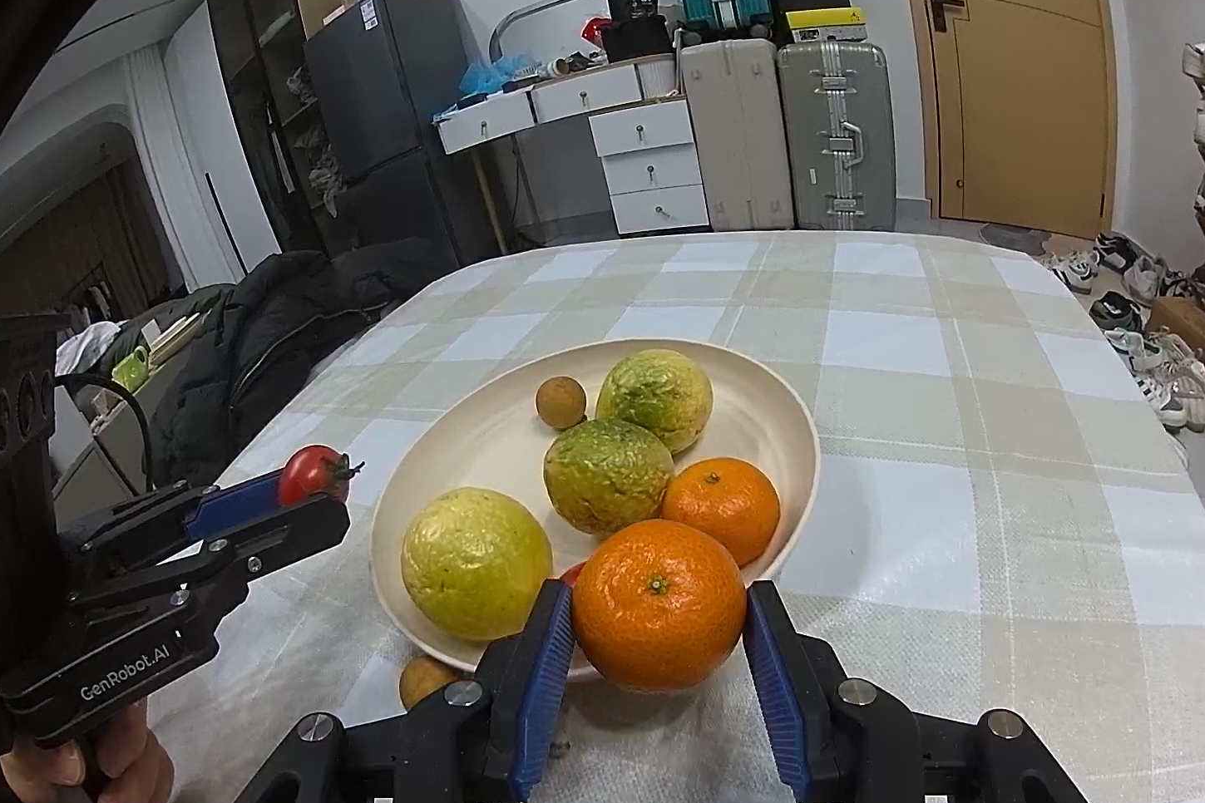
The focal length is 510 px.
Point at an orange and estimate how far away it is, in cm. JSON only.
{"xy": [659, 596], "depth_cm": 10.8}
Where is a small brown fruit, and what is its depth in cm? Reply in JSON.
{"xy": [423, 675], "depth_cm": 15.4}
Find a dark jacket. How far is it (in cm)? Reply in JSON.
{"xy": [303, 303], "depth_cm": 70.4}
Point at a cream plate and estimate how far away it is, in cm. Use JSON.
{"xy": [488, 442], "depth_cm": 27.4}
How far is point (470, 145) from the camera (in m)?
2.220
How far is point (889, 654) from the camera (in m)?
0.155
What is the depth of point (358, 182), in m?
2.174
